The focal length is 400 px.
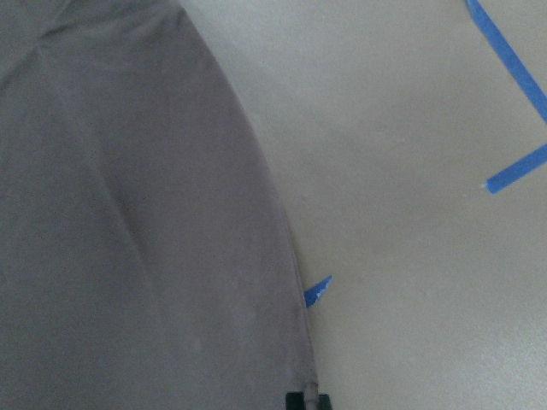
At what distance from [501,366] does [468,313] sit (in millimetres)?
38

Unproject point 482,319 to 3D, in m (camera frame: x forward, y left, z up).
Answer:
(0.252, -0.133, -0.074)

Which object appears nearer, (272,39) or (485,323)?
(485,323)

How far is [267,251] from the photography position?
26.1cm

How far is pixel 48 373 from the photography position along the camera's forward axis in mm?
275

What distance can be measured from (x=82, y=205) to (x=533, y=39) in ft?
1.085

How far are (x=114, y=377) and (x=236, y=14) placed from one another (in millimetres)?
269

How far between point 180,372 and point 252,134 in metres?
0.168

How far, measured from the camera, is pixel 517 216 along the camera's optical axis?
0.254m

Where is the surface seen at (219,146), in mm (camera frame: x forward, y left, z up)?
(277, 39, 40)

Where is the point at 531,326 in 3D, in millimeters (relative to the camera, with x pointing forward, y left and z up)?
(248, -162, -78)

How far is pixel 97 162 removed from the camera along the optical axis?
0.286 metres

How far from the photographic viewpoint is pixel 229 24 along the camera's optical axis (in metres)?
0.286

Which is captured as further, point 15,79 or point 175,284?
point 15,79

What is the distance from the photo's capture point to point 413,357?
0.254 m

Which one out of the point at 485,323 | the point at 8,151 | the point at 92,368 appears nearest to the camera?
the point at 485,323

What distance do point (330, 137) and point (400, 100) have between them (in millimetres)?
53

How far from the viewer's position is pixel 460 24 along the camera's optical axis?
0.880 ft

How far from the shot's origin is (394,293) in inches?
10.19

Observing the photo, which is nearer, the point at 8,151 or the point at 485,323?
the point at 485,323

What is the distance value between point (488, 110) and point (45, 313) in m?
0.336

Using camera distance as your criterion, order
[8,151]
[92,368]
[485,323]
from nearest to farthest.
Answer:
1. [485,323]
2. [92,368]
3. [8,151]

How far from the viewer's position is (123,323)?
27.3 cm
